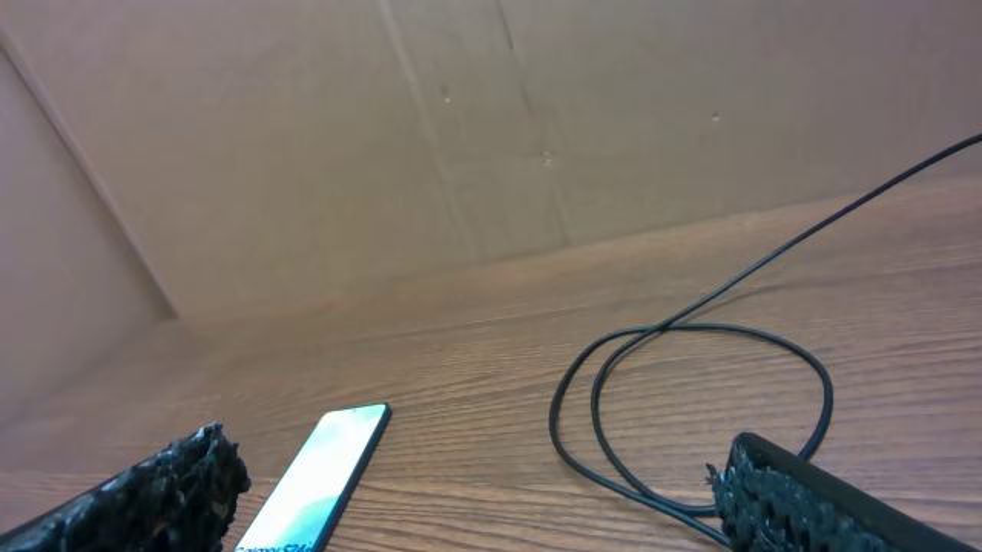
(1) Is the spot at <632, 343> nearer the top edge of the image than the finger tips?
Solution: yes
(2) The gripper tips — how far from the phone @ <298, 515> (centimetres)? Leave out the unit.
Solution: 35.4
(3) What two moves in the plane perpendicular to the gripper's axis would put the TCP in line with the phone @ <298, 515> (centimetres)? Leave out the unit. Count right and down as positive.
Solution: (-14.6, 25.7)
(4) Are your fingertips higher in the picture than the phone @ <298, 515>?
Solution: yes
